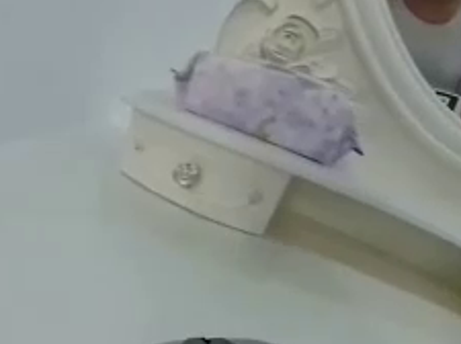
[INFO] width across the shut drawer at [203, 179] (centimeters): 7.0
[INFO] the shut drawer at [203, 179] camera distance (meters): 0.288
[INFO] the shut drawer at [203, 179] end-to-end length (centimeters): 16.1
